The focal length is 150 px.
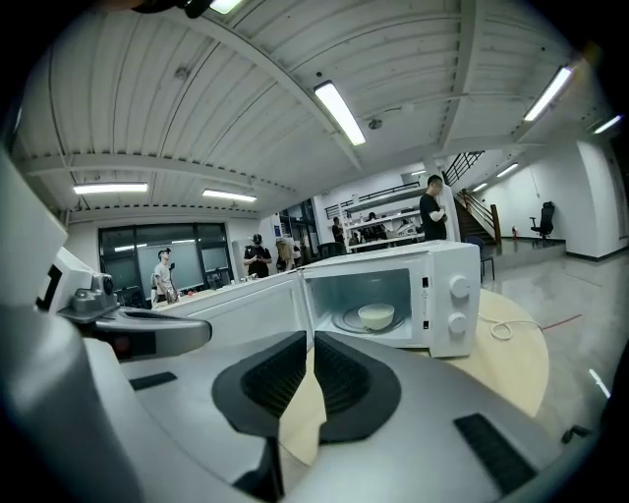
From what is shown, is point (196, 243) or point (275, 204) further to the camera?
point (275, 204)

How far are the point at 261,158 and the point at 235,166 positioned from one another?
0.535m

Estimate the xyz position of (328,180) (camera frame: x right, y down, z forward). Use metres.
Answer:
(0.471, -2.086, 3.733)

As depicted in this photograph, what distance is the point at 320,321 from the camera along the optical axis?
0.502m

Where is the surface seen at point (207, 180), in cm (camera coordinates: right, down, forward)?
(-214.5, -161.6, 254.1)

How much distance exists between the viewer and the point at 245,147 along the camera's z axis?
2.002 meters

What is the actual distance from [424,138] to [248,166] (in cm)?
364.4

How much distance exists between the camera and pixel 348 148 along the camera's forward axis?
227.9cm

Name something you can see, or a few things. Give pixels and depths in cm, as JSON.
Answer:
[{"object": "bowl", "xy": [376, 314], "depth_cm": 38.7}]

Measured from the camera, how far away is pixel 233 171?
2.529 m

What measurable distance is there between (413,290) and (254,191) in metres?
4.130

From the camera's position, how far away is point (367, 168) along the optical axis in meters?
3.182

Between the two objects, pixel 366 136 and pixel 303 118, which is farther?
pixel 366 136

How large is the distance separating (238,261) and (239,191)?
211.6 cm

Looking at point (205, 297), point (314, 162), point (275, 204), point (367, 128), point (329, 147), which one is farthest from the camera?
point (275, 204)

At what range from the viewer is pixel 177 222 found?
11.122 ft

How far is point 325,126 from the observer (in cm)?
165.9

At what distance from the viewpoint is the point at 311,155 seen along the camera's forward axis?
264.9cm
